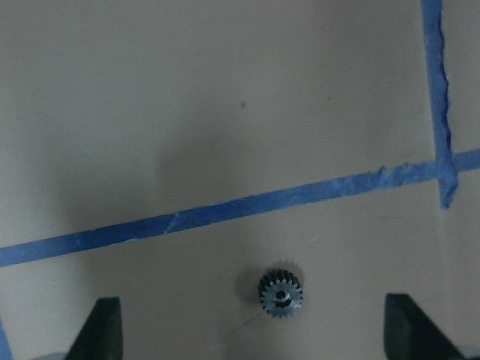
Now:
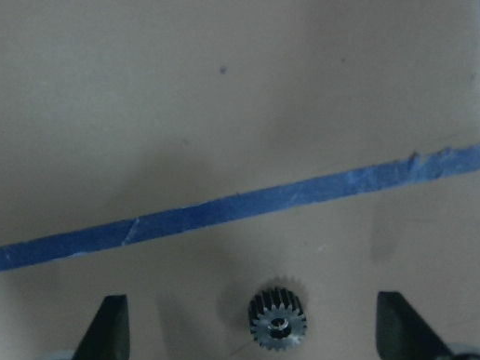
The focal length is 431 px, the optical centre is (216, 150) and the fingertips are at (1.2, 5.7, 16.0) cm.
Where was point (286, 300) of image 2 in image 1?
[287, 277]
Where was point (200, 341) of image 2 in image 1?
[220, 312]
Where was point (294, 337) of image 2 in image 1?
[293, 305]
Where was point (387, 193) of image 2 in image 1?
[363, 196]
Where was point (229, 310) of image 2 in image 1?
[243, 286]
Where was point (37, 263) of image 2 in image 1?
[100, 247]
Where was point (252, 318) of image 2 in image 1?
[261, 290]
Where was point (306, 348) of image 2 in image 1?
[302, 318]
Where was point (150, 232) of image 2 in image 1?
[185, 223]
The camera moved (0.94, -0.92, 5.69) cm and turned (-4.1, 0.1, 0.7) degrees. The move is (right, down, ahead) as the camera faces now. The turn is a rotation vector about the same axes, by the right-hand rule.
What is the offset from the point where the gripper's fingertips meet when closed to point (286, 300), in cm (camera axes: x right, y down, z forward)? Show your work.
Same point in image 1: (287, 277)
Lens distortion: small
With the camera's turn undone = (287, 277) rotated by (4.1, -0.1, -0.7) degrees = (286, 243)
Disparity in y = 243 - 300 = -57 px
Pixels from centre = 243 - 150 = 93 px
Depth = (focal length · move down - pixels from centre · move ahead) / disparity = (431 · (-0.92) - 93 · 5.69) / (-57) = (-396.52 - 529.17) / (-57) = -925.69 / (-57) = 16.2 cm
Right of the camera = (x - centre x) · depth / focal length = (286 - 216) · 16.2 / 431 = 2.6 cm
Down from the camera = (y - centre y) · depth / focal length = (300 - 150) · 16.2 / 431 = 5.6 cm
From the fingertips = (right, down, depth) - fingertips = (2.6, 5.6, 16.2) - (1.2, 5.7, 16.0) = (1.4, -0.1, 0.2) cm
Between the fingers? yes
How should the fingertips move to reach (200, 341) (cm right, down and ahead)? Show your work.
Same point in image 1: (220, 312)
Lens distortion: small
With the camera's turn undone = (220, 312) rotated by (4.1, -0.1, -0.7) degrees = (221, 278)
Disparity in y = 278 - 341 = -63 px
Pixels from centre = 278 - 150 = 128 px
Depth = (focal length · move down - pixels from centre · move ahead) / disparity = (431 · (-0.92) - 128 · 5.69) / (-63) = (-396.52 - 728.32) / (-63) = -1124.84 / (-63) = 17.9 cm
Right of the camera = (x - centre x) · depth / focal length = (200 - 216) · 17.9 / 431 = -0.7 cm
Down from the camera = (y - centre y) · depth / focal length = (341 - 150) · 17.9 / 431 = 7.9 cm
From the fingertips = (right, down, depth) - fingertips = (-0.7, 7.9, 17.9) - (1.2, 5.7, 16.0) = (-1.9, 2.2, 1.9) cm
Between the fingers? no
